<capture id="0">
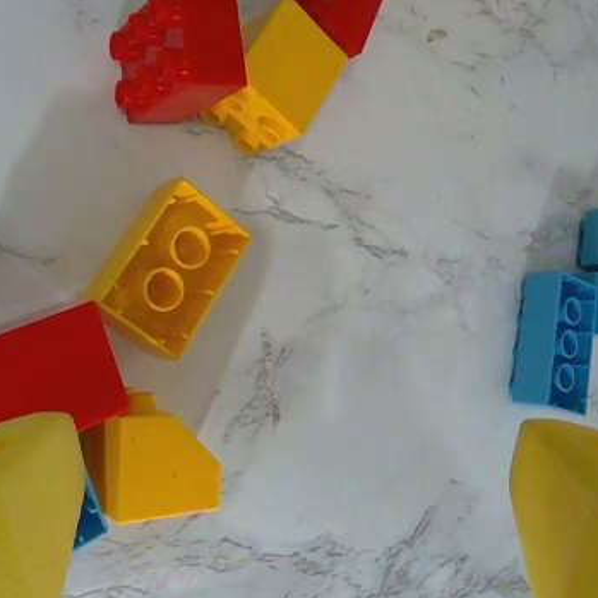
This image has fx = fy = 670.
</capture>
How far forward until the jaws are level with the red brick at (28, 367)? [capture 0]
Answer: Approximately 63 millimetres.
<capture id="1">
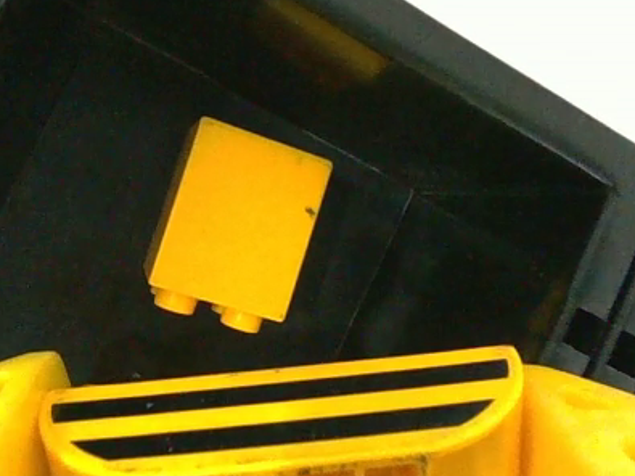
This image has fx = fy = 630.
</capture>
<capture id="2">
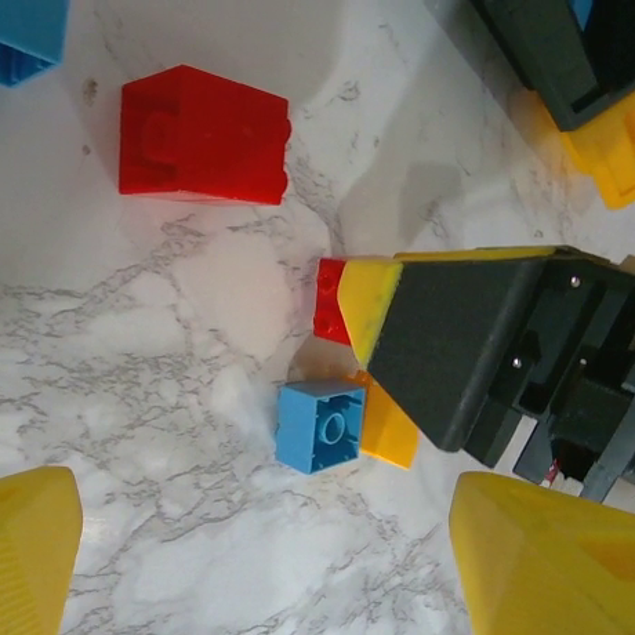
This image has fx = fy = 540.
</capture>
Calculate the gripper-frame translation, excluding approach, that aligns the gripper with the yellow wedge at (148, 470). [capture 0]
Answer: Left: 42 millimetres; down: 74 millimetres.
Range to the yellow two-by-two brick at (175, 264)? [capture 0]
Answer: Approximately 209 millimetres.
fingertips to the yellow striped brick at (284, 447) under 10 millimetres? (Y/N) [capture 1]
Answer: N.
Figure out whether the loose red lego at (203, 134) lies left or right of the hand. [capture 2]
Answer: Left.
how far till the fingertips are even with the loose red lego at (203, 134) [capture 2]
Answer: Approximately 80 millimetres.
